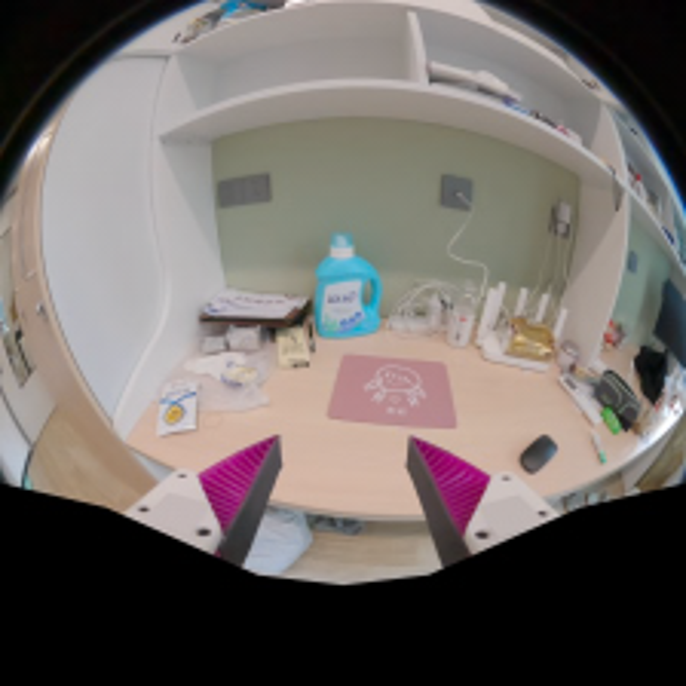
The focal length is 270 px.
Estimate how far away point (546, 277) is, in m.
0.670
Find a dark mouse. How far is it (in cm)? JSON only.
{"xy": [540, 454], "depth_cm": 37.4}
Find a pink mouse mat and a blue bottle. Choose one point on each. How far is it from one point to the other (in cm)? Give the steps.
Pink mouse mat: at (390, 387), depth ≈ 58.0 cm
Blue bottle: at (347, 289), depth ≈ 66.6 cm
Difference in the image plane ≈ 25.0 cm
Depth difference = 66.6 - 58.0 = 8.6 cm
Total distance = sqrt(difference in the image plane^2 + depth difference^2) = sqrt(25.0^2 + 8.6^2) = 26.4 cm
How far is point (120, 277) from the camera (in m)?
0.392
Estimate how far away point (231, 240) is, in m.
0.748
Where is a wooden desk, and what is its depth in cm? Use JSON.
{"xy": [323, 460], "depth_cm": 42.8}
